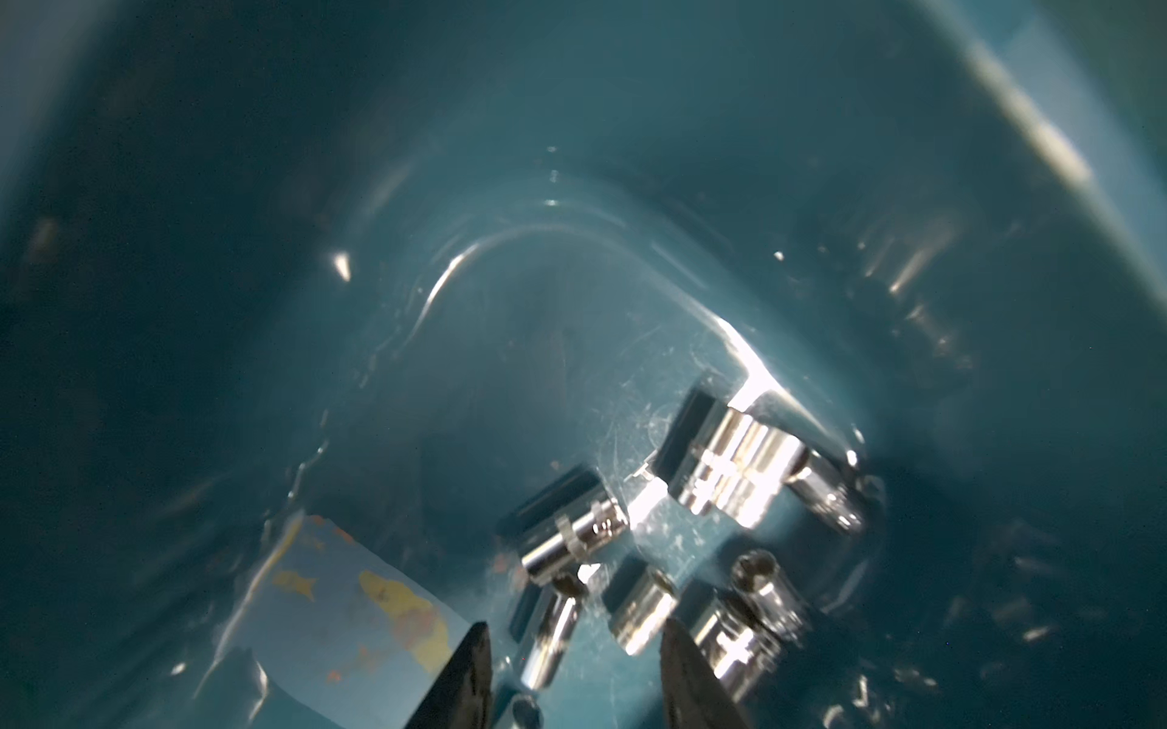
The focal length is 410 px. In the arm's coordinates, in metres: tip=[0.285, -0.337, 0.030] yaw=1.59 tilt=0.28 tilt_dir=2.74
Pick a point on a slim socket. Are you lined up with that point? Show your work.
Slim socket: at (551, 631)
Where the gripper would land: (572, 570)
Offset right in the picture ≈ -0.006 m
Offset up in the picture ≈ -0.019 m
Picture right, in the arm's axes = (cos(yaw), sin(yaw)) = (cos(1.59), sin(1.59)) = (-0.019, 1.000)
Picture up, in the arm's axes = (-sin(yaw), cos(yaw)) = (-1.000, -0.019)
Move = offset right × picture right + offset up × picture up = -0.006 × (-0.019, 1.000) + (-0.019) × (-1.000, -0.019) = (0.019, -0.006) m
Target = tip + move = (0.285, -0.337) + (0.019, -0.006) = (0.304, -0.343) m
Length of the move = √(0.019² + (-0.006)²) = 0.01992 m
Lined up (within 0.02 m)? 0.01992 < 0.02, so yes
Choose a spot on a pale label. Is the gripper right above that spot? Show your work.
Pale label: at (355, 605)
Where the gripper would land: (572, 570)
Offset right in the picture ≈ -0.057 m
Offset up in the picture ≈ -0.006 m
Picture right, in the arm's axes = (cos(yaw), sin(yaw)) = (cos(1.59), sin(1.59)) = (-0.019, 1.000)
Picture up, in the arm's axes = (-sin(yaw), cos(yaw)) = (-1.000, -0.019)
Move = offset right × picture right + offset up × picture up = -0.057 × (-0.019, 1.000) + (-0.006) × (-1.000, -0.019) = (0.007, -0.057) m
Target = tip + move = (0.285, -0.337) + (0.007, -0.057) = (0.292, -0.394) m
Length of the move = √(0.007² + (-0.057)²) = 0.057 m
Lined up (within 0.02 m)? 0.057 ≥ 0.02, so no
